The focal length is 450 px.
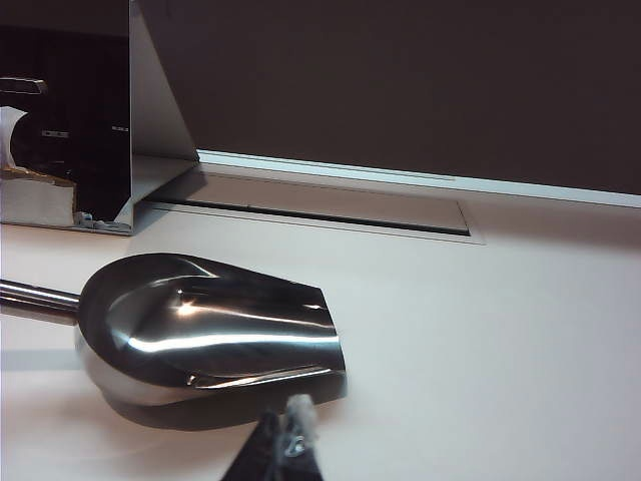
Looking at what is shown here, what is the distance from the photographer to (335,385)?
301 mm

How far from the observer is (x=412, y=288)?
16.12 inches

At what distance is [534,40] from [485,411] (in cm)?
42.6

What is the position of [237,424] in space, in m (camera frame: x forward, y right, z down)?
(0.268, -0.052, 0.108)

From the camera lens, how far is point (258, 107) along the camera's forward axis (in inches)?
22.90

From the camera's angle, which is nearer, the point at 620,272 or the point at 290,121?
the point at 620,272

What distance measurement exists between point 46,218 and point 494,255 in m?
0.449

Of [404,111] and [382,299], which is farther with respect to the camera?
[404,111]

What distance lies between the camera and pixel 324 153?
2.002 ft

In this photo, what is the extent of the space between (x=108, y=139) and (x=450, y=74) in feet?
1.259

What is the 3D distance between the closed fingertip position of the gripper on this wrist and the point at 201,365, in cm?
19.3

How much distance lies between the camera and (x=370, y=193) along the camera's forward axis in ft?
1.924

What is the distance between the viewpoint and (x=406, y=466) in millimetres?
254

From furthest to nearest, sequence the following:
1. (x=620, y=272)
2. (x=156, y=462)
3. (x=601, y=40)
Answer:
1. (x=601, y=40)
2. (x=620, y=272)
3. (x=156, y=462)

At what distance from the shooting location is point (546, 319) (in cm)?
38.7

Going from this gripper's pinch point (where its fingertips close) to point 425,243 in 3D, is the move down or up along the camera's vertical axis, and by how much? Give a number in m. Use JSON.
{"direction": "up", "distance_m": 0.033}

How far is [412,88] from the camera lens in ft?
1.826

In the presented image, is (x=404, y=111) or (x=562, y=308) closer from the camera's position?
(x=562, y=308)

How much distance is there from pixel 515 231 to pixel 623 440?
284mm

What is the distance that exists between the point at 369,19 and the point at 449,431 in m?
0.438

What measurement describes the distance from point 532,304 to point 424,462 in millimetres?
207

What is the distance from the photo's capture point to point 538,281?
1.441 ft

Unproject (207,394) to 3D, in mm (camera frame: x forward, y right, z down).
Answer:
(249, -64, 85)

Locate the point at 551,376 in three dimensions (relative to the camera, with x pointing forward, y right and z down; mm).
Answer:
(327, 161, 98)

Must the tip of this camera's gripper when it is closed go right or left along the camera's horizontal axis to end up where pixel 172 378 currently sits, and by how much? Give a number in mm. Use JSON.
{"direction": "left", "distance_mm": 73}

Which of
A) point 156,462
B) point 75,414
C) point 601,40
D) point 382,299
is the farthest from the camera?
point 601,40

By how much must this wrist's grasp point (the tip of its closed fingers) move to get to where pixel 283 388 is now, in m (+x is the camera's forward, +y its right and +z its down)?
(0.198, -0.018, 0.059)
